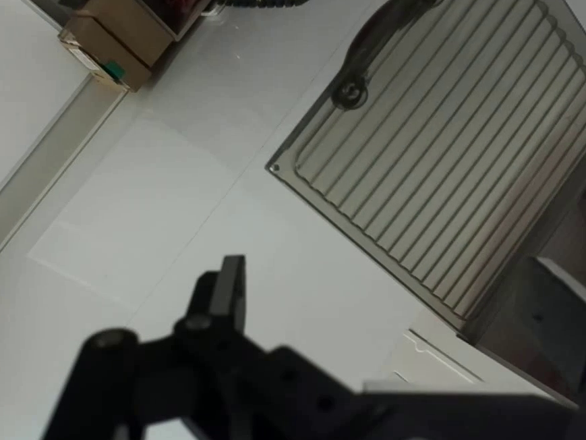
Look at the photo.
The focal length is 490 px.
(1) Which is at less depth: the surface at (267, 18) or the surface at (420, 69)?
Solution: the surface at (420, 69)
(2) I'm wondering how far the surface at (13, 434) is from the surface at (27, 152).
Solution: roughly 1.4 m
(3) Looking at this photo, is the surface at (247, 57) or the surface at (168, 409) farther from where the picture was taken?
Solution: the surface at (247, 57)
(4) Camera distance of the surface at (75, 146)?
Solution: roughly 2.3 m
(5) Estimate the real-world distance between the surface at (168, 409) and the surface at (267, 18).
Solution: roughly 1.9 m
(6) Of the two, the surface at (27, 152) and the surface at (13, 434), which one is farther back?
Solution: the surface at (27, 152)
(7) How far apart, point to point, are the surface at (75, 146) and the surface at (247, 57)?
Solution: roughly 1.1 m
